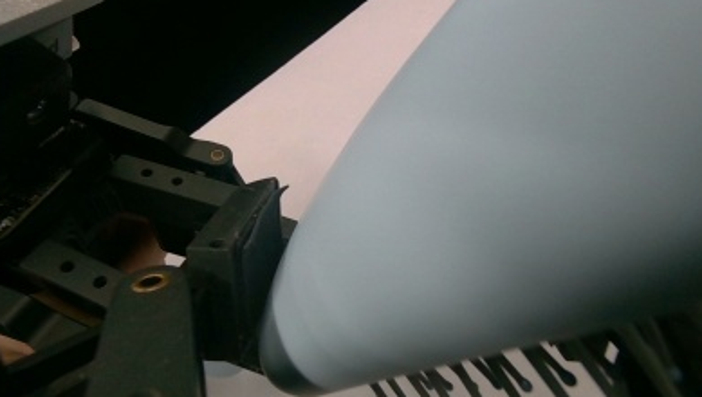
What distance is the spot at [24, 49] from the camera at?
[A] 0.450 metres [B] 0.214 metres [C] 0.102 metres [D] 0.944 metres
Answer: [C]
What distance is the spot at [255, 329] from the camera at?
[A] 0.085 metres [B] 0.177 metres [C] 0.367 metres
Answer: [A]
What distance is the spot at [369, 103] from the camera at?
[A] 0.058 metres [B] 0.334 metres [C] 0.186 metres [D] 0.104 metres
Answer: [B]
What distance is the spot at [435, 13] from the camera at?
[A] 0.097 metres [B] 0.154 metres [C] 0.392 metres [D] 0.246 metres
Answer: [C]
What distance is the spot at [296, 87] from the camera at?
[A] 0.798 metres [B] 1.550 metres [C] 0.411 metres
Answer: [C]
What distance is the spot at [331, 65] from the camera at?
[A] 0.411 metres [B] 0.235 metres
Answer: [A]
